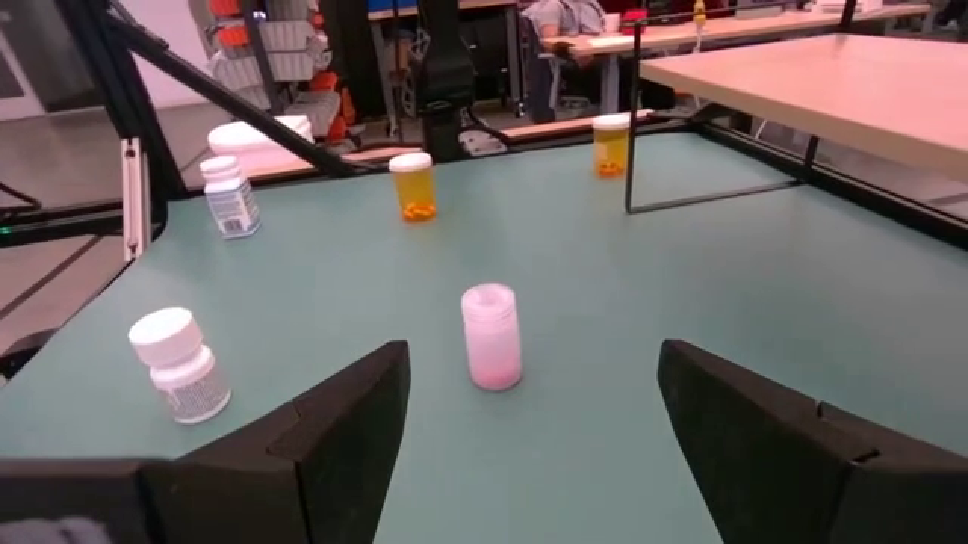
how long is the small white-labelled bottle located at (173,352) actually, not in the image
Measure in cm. 7.2 centimeters.
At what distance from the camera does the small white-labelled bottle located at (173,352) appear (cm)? 28.0 centimeters.
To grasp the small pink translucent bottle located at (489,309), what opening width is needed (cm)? 3.0 centimeters.
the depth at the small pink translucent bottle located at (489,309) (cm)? 27.8 centimeters.
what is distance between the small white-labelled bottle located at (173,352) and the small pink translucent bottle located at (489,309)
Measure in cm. 18.4 centimeters.
